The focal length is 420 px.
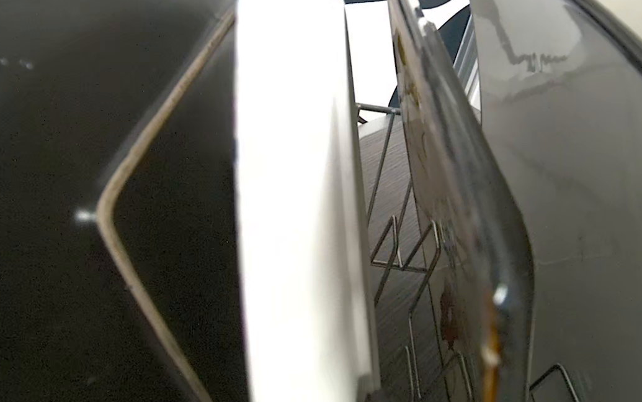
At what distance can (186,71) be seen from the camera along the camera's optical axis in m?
0.116

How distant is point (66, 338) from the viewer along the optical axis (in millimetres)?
81

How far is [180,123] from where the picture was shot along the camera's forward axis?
10.8 cm

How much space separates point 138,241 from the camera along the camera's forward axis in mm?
92

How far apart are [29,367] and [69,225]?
2.4 cm

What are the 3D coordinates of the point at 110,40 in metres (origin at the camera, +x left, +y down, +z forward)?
(0.050, -0.036, 0.097)

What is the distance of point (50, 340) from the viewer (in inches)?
3.09

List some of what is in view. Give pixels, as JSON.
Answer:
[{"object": "round plate", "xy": [296, 179]}]

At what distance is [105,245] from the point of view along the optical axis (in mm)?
84

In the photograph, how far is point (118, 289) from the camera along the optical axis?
0.288ft

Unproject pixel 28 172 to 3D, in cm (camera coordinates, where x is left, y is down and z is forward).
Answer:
(5.1, -0.5, 7.3)

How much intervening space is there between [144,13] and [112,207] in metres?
0.056

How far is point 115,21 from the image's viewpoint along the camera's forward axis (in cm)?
10.1

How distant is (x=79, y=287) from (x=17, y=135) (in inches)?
1.10
